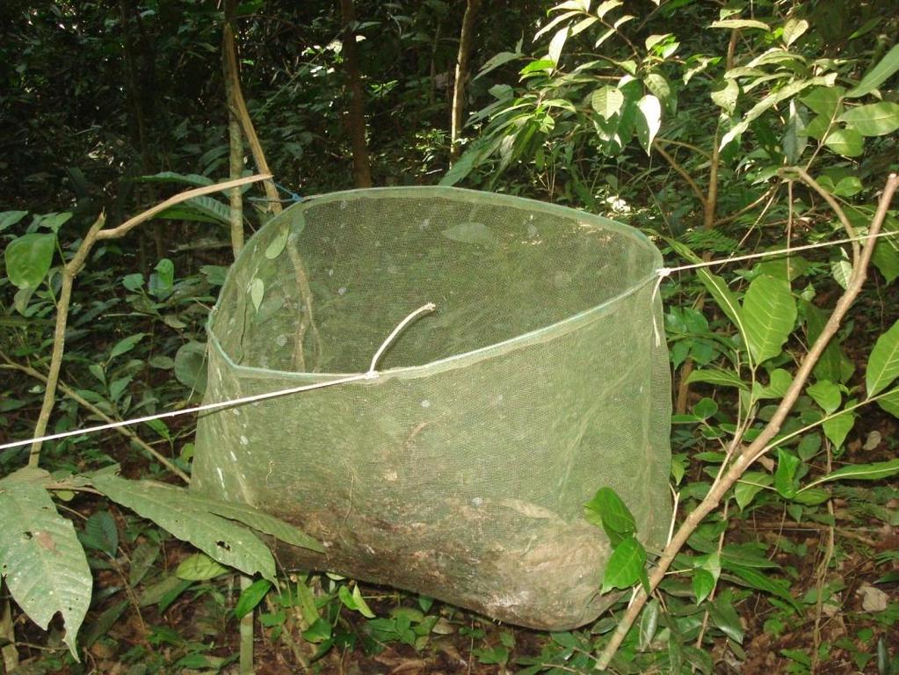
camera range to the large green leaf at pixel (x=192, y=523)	7.6 feet
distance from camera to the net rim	7.5 feet
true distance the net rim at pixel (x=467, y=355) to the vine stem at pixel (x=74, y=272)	3.2 feet
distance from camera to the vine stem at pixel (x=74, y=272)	8.9 feet
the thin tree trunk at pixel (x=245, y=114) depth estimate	10.4 feet
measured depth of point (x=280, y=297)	10.1 feet
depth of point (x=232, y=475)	8.8 feet
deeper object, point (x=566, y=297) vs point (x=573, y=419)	point (x=566, y=297)
